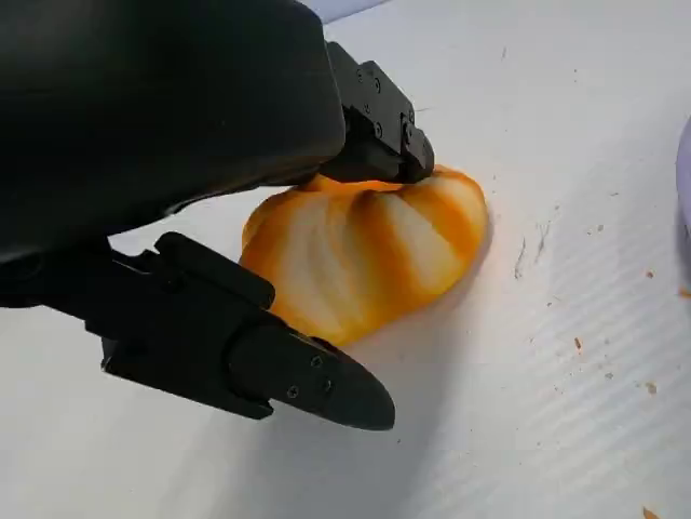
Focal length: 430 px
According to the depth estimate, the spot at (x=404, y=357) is 16.3cm from the camera.
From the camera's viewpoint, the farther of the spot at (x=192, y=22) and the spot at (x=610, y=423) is the spot at (x=610, y=423).
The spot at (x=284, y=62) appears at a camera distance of 7.3cm.
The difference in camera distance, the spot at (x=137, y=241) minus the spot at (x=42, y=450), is 12.6cm.
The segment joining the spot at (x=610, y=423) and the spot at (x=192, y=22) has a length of 13.8cm.
